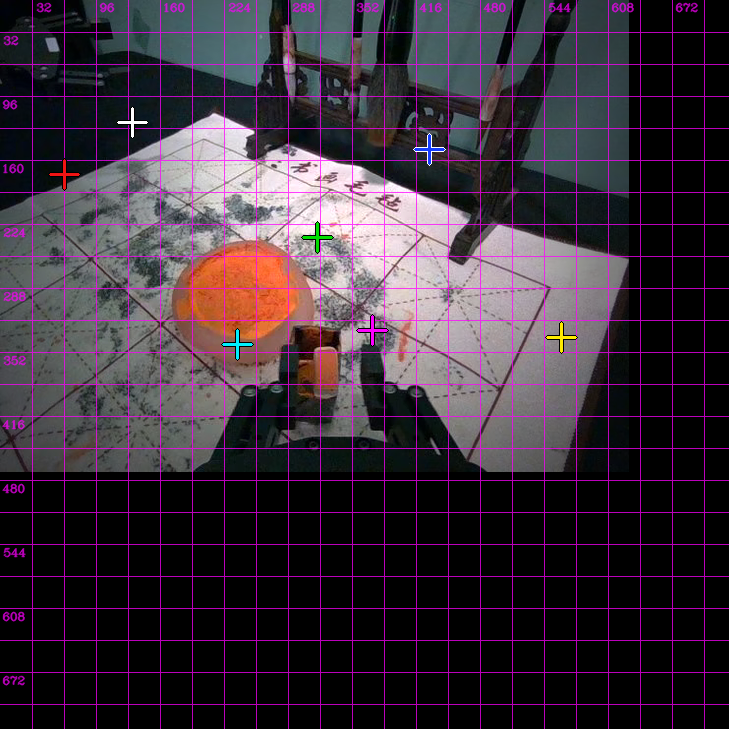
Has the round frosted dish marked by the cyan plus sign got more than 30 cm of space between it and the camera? No
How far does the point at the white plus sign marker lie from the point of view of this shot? 50.6 cm
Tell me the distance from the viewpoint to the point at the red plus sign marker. 40.9 cm
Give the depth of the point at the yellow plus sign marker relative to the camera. 23.6 cm
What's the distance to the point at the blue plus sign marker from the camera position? 31.5 cm
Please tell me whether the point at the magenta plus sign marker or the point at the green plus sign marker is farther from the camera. The point at the green plus sign marker
